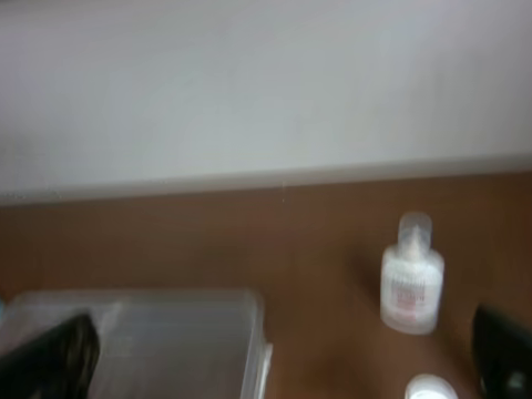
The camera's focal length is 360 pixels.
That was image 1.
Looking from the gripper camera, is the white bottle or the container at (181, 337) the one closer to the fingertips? the white bottle
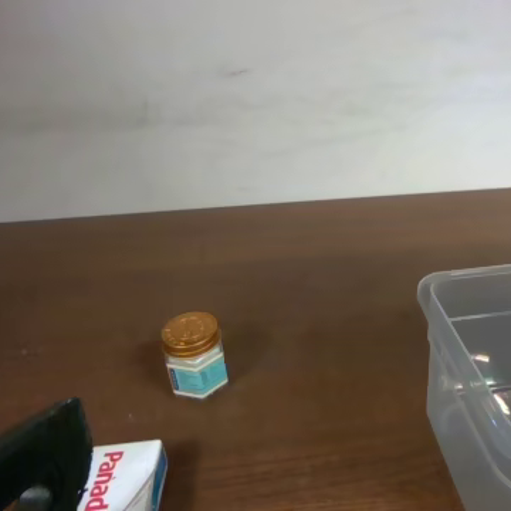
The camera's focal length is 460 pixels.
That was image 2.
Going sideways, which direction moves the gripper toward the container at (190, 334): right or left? left
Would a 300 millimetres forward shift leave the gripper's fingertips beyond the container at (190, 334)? yes
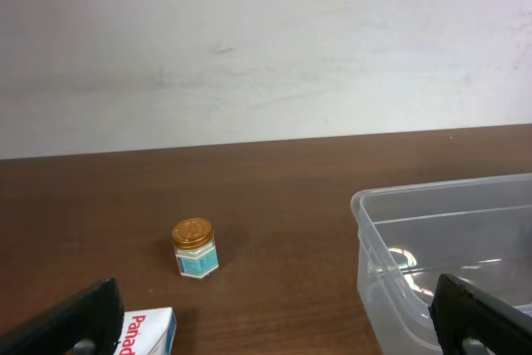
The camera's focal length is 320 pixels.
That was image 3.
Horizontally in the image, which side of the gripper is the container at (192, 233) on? left
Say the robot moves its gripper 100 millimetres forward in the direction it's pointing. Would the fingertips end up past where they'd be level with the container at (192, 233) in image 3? no
